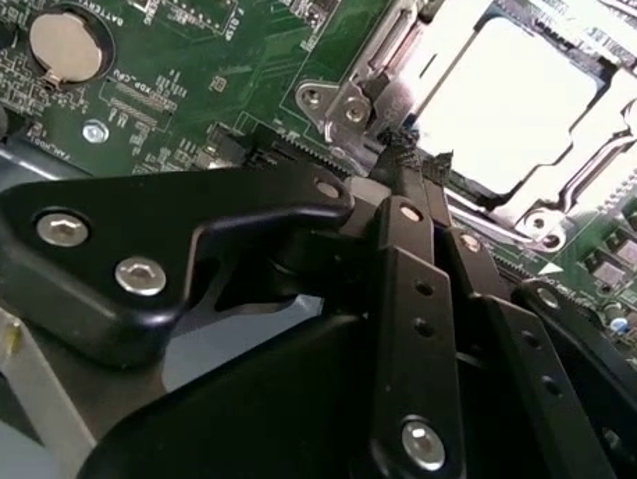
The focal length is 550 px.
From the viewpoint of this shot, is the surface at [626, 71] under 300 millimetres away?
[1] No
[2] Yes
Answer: 2
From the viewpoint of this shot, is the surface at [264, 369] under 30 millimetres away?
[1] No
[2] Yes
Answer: 1
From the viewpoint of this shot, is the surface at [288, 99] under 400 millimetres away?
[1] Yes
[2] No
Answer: 1
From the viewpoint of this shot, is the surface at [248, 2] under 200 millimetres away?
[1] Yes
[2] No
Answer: 1
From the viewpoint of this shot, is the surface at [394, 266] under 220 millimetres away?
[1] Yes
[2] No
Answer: 1
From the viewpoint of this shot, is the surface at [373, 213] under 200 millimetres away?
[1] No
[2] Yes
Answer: 2
